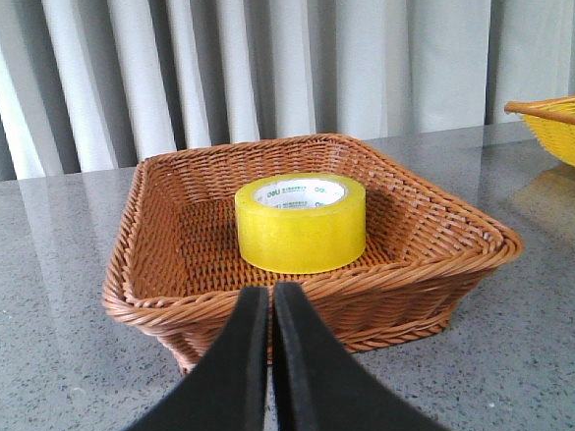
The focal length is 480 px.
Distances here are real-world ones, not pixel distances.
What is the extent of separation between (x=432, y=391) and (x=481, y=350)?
48 mm

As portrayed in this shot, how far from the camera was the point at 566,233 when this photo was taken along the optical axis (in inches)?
17.10

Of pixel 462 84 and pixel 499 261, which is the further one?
pixel 462 84

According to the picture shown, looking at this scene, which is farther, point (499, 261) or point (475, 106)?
point (475, 106)

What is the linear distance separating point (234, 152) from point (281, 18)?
27.4 centimetres

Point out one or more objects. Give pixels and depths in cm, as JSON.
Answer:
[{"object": "tape", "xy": [300, 224], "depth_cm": 35.6}]

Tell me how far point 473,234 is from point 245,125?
0.51 metres

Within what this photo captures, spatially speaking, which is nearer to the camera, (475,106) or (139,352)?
(139,352)

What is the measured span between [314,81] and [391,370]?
0.55 metres

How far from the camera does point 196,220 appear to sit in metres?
0.49

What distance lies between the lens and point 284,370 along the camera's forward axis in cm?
8.8

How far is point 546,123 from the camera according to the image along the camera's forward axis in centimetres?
56.0

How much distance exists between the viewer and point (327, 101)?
2.575ft

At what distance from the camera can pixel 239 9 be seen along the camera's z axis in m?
0.69

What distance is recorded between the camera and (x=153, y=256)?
0.34 metres

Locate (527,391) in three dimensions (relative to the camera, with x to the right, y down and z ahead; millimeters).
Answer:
(128, 94, 266)

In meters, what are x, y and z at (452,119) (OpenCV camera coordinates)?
(0.275, -0.161, 0.806)

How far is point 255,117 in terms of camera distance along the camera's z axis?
76.3cm
